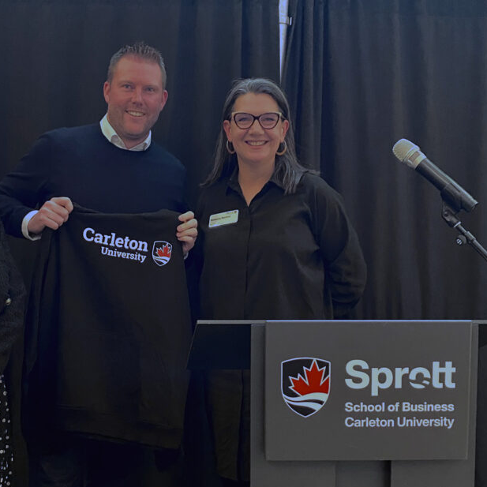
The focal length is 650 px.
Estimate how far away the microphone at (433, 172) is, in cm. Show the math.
Edge pixels: (395, 142), (472, 210)
Real size parallel to the image plane ~ 28.8 cm
Apparent size = sqrt((472 - 395)**2 + (210 - 142)**2) = 103 px
Depth = focal length * real size / apparent size = 650 * 28.8 / 103 = 181.7 cm
